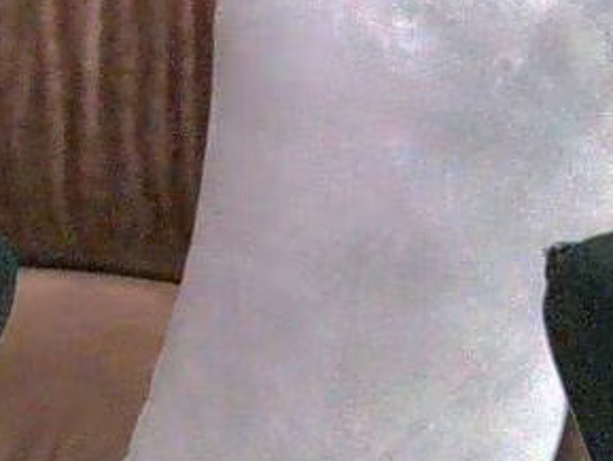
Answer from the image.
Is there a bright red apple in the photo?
No, there is no bright red apple in the photo.
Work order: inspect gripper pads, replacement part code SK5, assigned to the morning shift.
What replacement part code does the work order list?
SK5
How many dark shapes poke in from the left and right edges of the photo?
Two dark shapes poke in from the edges.
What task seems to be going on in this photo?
Possibly reaching for or gripping a pale object
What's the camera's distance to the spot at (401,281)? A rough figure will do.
50 centimeters.
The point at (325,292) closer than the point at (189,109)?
Yes.
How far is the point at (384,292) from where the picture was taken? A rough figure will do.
50 centimeters.
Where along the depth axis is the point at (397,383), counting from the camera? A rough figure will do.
50 centimeters.
